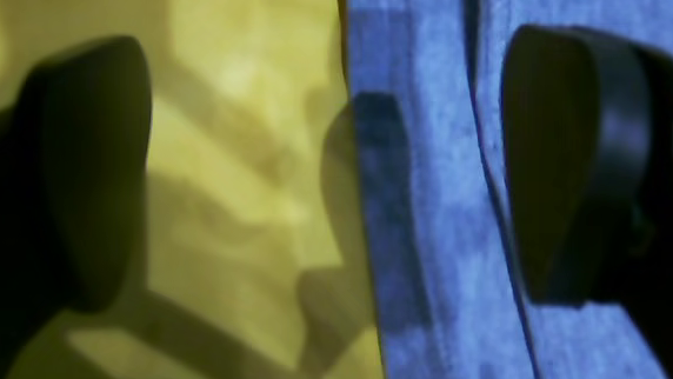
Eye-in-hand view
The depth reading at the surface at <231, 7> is 0.171 meters.
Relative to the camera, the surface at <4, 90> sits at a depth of 0.165 meters.
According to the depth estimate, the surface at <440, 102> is 0.171 meters from the camera.
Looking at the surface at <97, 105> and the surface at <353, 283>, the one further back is the surface at <353, 283>.
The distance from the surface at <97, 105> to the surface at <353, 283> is 0.099 meters.
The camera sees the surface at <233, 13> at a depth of 0.171 meters.
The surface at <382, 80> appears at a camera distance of 0.169 meters.
